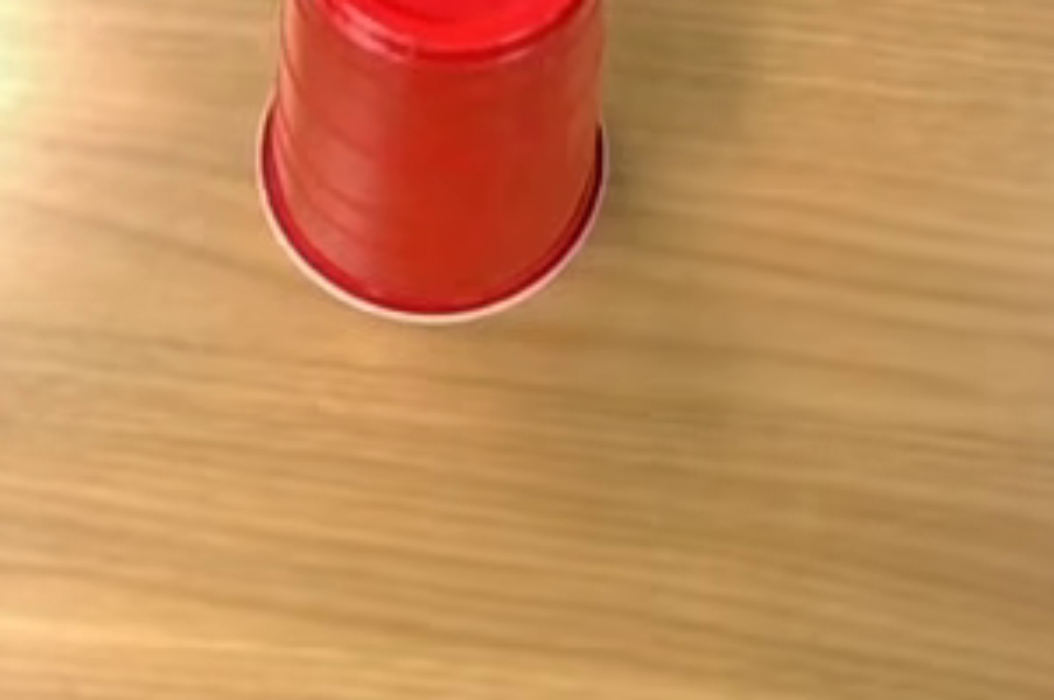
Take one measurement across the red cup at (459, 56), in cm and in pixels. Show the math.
Real size ≈ 7.0 cm
Edge pixels: (281, 56), (600, 56)
Size in pixels = 600 - 281 = 319 px
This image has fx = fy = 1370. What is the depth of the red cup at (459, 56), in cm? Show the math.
Depth = focal length · real size / size in pixels = 1370 · 7.0 / 319 = 30.1 cm
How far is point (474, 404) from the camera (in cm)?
36.3
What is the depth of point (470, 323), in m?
0.368
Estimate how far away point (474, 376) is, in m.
0.365
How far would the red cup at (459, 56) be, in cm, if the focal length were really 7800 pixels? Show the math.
Depth = focal length · real size / size in pixels = 7800 · 7.0 / 319 = 171.2 cm
